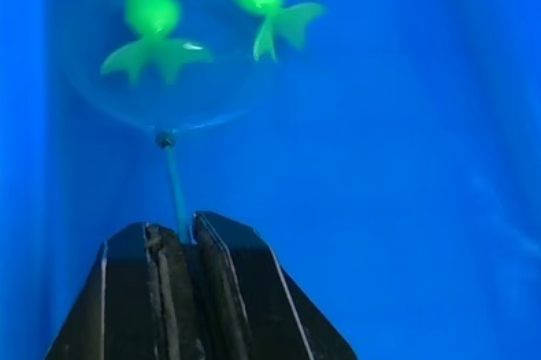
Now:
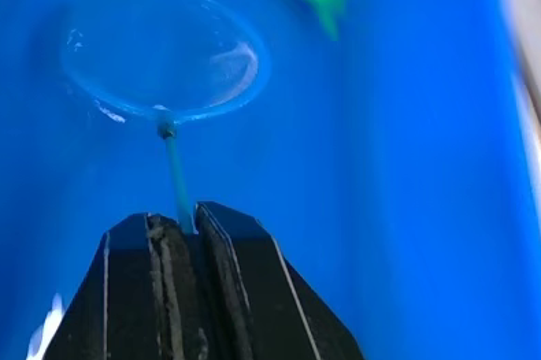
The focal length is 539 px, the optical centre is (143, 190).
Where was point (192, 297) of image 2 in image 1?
on the gripper
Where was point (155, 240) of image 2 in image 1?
on the gripper
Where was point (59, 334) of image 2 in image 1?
on the gripper
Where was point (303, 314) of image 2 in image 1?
on the gripper
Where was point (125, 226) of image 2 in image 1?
on the gripper
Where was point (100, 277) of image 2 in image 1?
on the gripper
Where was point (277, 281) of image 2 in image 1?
on the gripper
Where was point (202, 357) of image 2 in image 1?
on the gripper
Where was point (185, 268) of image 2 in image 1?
on the gripper
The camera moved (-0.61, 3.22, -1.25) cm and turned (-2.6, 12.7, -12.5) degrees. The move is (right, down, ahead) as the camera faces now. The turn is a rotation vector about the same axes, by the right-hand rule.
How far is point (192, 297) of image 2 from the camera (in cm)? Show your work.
Same point in image 1: it moves with the camera, so can't triangulate
Estimated depth ≈ 6.6 cm
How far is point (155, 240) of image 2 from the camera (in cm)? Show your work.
Same point in image 1: it moves with the camera, so can't triangulate
Estimated depth ≈ 7.4 cm
